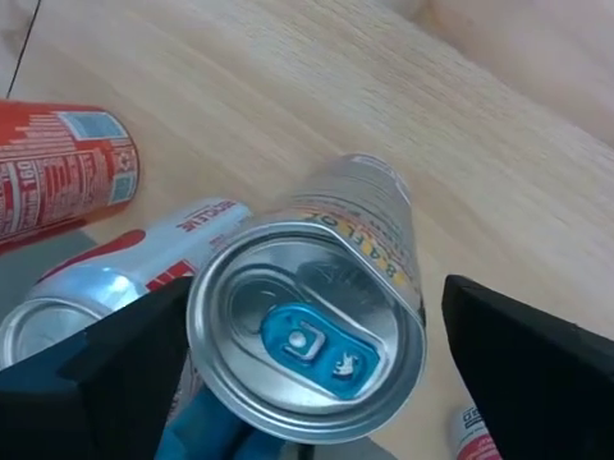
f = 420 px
the can at pixel column 308, row 326 depth: 0.10 m
camera-to-point at column 424, row 352 distance: 0.10 m
the point at column 424, row 352 to the can at pixel column 308, row 326 dist: 0.03 m
measured depth of the point at column 278, row 176: 0.22 m
estimated depth of the point at column 58, row 182: 0.17 m
